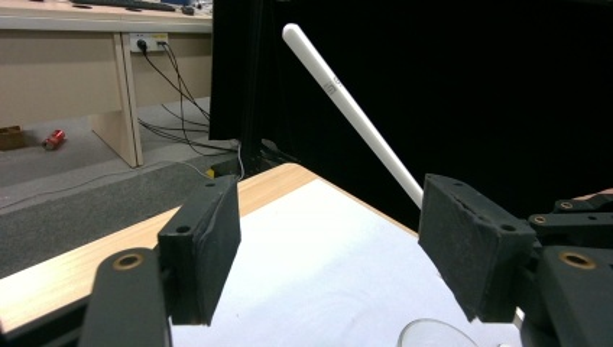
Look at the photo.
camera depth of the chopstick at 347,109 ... 0.14 meters
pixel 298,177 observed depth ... 0.62 meters
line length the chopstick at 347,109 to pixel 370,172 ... 1.22 meters
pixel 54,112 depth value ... 1.30 meters
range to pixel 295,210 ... 0.50 meters
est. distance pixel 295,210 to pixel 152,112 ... 2.16 meters
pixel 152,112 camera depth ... 2.29 meters
